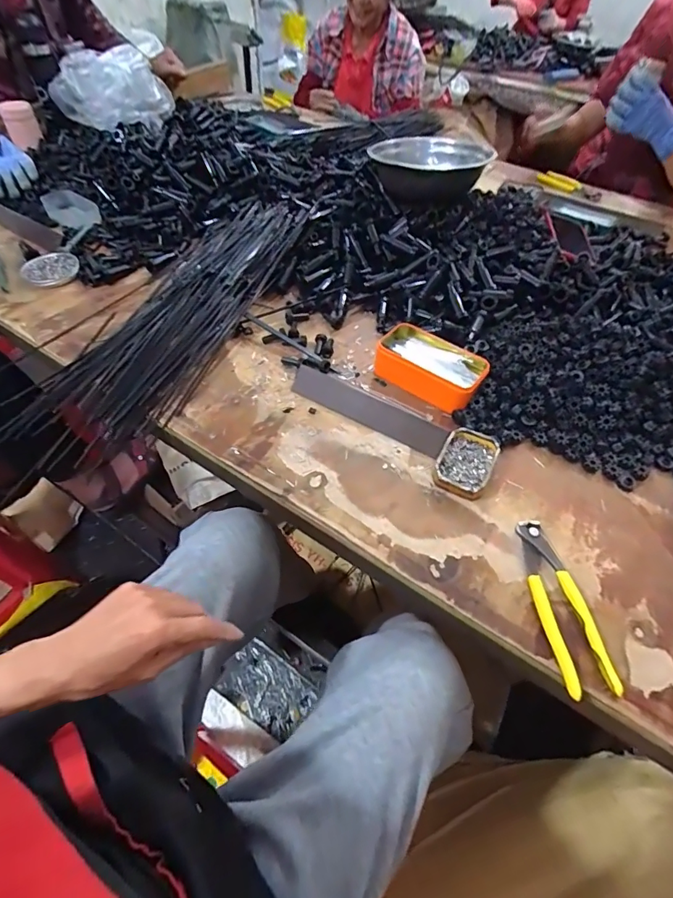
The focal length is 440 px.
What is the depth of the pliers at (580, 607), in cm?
43.0
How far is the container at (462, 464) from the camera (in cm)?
53.0
